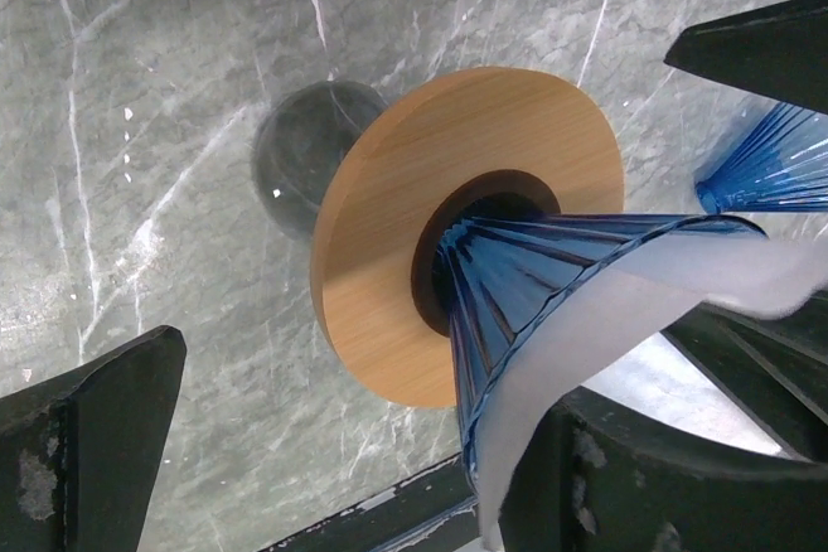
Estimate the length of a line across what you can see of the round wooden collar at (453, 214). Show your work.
Physical size ≈ 11.1 cm
Edge pixels: (335, 352), (569, 82)
Apparent size = √((569 − 335)² + (352 − 82)²) = 357 px
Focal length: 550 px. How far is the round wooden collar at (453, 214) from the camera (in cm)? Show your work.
Distance from the camera = focal length × physical size / apparent size = 550 × 11.1 / 357 = 17.1 cm
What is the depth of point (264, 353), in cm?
33.4
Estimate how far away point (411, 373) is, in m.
0.190
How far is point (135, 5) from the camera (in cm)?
23.4
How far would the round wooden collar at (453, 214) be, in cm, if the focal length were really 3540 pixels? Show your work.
Distance from the camera = focal length × physical size / apparent size = 3540 × 11.1 / 357 = 110.1 cm
